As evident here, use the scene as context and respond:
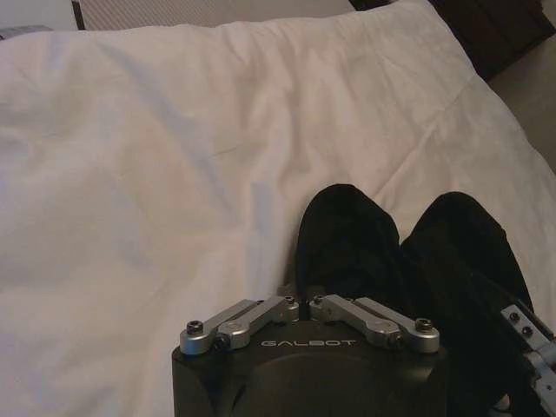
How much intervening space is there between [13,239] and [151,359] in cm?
10.4

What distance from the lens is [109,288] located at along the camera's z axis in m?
0.21

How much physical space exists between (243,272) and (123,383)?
106 mm

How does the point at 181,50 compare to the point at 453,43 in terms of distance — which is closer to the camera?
the point at 181,50

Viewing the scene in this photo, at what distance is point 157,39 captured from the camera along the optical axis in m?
0.33

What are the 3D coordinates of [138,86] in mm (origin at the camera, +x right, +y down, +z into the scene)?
(-118, -106, 286)

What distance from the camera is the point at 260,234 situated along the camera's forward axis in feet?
0.94

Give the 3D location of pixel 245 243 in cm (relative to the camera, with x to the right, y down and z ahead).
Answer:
(-2.7, 2.4, 27.6)

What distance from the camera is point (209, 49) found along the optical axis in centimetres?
35.8

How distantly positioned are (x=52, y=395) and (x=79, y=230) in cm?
9.1

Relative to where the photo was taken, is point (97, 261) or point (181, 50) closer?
point (97, 261)

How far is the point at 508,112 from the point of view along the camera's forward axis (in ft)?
3.88

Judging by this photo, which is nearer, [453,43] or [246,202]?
[246,202]

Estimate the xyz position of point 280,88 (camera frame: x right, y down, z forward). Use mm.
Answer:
(2, -148, 403)

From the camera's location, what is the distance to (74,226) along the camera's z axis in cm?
21.1

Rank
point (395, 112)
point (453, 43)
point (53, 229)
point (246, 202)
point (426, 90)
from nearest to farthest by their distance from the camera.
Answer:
point (53, 229) < point (246, 202) < point (395, 112) < point (426, 90) < point (453, 43)

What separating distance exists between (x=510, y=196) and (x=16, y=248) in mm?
859

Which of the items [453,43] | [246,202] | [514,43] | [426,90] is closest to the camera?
[246,202]

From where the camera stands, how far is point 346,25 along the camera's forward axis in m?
0.66

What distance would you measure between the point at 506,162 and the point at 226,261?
0.87 m

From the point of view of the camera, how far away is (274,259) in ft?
0.91

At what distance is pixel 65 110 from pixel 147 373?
187 millimetres

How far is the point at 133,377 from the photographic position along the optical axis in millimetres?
195
